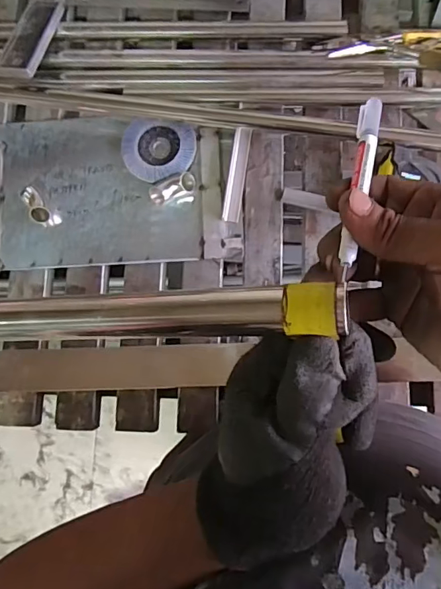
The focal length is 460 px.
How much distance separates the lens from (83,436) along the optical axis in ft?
4.773

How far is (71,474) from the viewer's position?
1.459 metres

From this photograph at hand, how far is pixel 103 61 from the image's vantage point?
23.63 inches

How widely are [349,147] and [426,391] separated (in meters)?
0.318

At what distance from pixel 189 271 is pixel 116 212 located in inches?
4.91

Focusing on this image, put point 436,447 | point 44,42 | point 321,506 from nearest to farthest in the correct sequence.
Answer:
point 321,506 → point 436,447 → point 44,42

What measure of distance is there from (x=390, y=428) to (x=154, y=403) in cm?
30.7

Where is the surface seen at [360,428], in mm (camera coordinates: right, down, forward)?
(77, 72, 255)

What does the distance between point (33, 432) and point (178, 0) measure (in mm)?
1292

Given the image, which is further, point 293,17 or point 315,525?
point 293,17

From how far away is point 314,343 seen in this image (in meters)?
0.216

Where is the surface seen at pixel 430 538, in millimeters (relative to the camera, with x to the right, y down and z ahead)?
(121, 139, 270)

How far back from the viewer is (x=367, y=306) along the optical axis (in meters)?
0.286

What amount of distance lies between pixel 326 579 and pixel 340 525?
3.0cm

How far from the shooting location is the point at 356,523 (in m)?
0.278

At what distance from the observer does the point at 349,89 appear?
1.870ft

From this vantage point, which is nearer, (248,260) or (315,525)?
(315,525)

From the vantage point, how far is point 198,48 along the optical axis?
604mm

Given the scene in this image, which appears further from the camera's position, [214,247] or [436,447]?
[214,247]

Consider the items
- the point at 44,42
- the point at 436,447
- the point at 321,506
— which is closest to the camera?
the point at 321,506

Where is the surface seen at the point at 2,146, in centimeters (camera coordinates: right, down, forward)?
(-29.0, -19.9, 61.8)

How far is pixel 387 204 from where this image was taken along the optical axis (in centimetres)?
27.8

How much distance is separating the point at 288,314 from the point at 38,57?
510 millimetres
